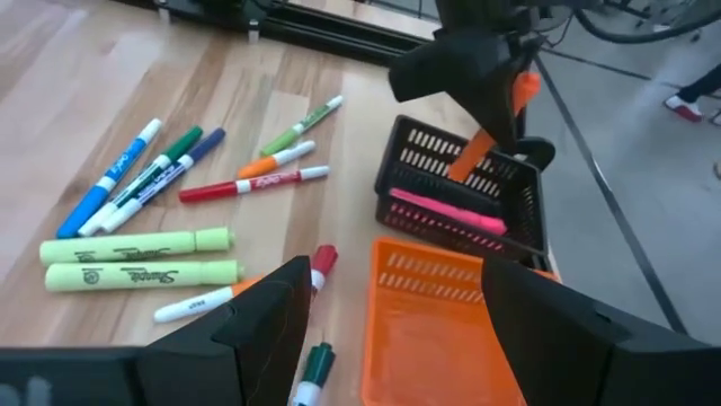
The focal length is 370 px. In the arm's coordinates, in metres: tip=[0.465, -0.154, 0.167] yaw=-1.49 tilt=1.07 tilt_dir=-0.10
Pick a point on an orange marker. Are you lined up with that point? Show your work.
Orange marker: at (483, 140)
Spot straight below the gripper: (301, 388)
Offset right in the image ≈ 0.120 m
Offset up in the image ≈ 0.180 m
Image right, in the arm's axes = (cos(yaw), sin(yaw)) = (cos(-1.49), sin(-1.49)) = (0.081, -0.997)
Image up, in the arm's axes = (-sin(yaw), cos(yaw)) = (0.997, 0.081)
Move = offset right × image right + offset up × image up = 0.120 × (0.081, -0.997) + 0.180 × (0.997, 0.081) = (0.189, -0.105) m
Goal = tip + move = (0.465, -0.154) + (0.189, -0.105) = (0.654, -0.259) m
Distance to move = √(0.189² + (-0.105)²) = 0.216 m
Lined up (within 0.02 m)? 0.216 ≥ 0.02, so no
